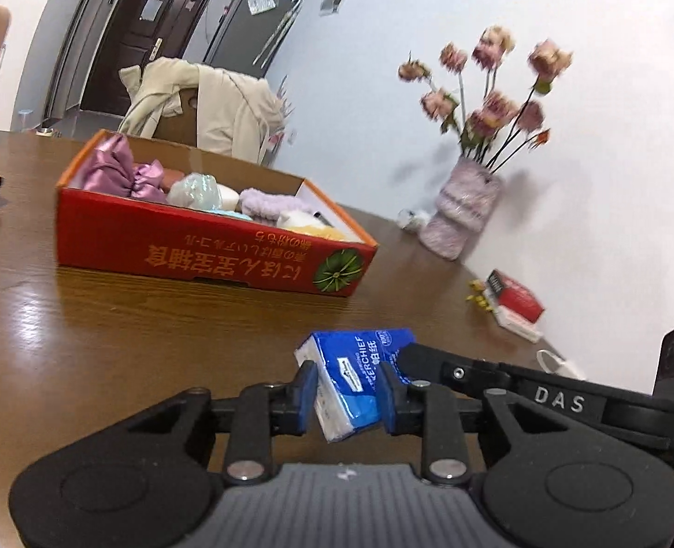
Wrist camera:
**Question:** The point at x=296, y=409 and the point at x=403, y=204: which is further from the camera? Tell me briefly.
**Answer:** The point at x=403, y=204, by depth.

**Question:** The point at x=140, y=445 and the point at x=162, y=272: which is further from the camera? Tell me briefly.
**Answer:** The point at x=162, y=272, by depth.

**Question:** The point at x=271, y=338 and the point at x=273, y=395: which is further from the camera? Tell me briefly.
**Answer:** The point at x=271, y=338, by depth.

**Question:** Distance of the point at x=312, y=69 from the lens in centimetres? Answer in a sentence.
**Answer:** I'd say 186.1 cm.

